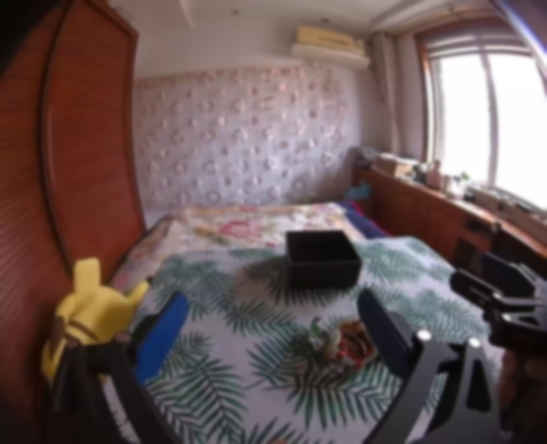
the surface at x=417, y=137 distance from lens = 1.60 metres.
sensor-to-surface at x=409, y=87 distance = 1.45 metres.
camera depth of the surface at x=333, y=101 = 1.90 metres.
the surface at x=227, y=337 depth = 0.27 metres.
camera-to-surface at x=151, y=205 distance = 2.05 metres.
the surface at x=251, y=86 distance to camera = 1.74 metres.
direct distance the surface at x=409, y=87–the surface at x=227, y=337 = 2.52 metres.
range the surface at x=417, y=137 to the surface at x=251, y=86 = 1.75 metres.
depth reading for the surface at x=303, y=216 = 1.45 metres.
